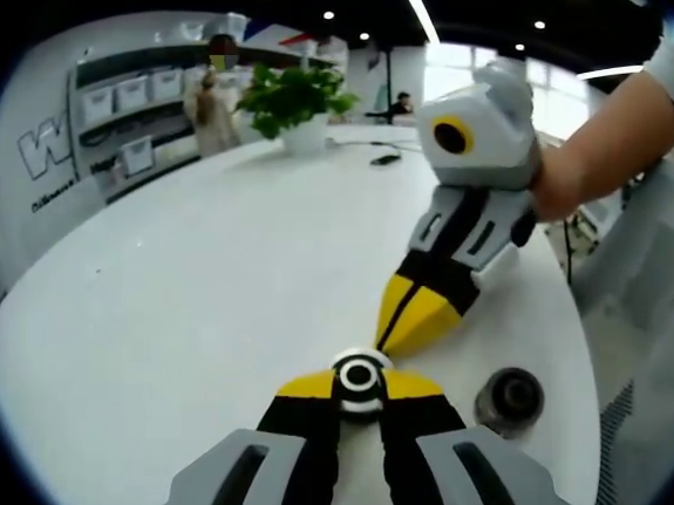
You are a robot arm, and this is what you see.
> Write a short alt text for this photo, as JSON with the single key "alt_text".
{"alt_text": "Wide-angle view of two yellow-tipped grippers meeting at a small round part over a white table, with a potted plant and shelves in the background."}
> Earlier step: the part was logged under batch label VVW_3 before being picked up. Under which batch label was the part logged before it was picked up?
The part was logged under batch label VVW_3.
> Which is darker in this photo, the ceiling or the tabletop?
The ceiling is much darker than the tabletop.
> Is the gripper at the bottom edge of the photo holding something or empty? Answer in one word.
Holding
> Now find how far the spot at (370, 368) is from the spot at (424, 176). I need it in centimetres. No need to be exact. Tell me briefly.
~44 cm
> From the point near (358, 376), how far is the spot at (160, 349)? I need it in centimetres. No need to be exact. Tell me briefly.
Best guess: 16 cm.
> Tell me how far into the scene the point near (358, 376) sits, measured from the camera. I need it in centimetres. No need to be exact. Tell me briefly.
Looks like 12 cm.
